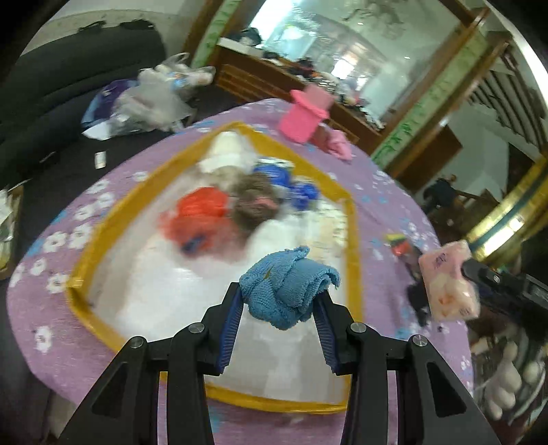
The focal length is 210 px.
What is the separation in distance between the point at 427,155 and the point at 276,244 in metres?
4.949

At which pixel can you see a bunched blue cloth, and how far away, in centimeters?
(288,286), 10.1 centimeters

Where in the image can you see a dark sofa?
(69, 86)

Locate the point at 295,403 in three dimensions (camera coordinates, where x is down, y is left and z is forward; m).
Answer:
(0.131, -0.014, 0.128)

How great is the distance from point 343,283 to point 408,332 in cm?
16.0

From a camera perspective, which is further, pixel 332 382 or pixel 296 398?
pixel 332 382

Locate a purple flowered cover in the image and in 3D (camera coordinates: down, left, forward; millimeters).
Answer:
(387, 202), at (-96, -318, 553)

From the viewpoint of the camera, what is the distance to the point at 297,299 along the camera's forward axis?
95 mm

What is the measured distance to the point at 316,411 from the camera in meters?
0.120

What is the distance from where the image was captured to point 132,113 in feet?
1.987

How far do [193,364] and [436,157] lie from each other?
5.155 meters

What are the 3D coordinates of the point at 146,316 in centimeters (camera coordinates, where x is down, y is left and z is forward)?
(5.9, 9.5, 12.7)

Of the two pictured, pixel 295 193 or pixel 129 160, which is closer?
pixel 129 160

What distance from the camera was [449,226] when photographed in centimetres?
273.6

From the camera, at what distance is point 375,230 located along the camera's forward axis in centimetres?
39.7

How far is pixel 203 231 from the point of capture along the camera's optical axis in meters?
0.169

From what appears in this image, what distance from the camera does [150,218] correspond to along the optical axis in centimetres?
17.1

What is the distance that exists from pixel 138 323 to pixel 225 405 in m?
0.086

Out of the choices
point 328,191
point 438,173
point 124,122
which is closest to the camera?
point 328,191

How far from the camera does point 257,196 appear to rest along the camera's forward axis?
0.680 ft
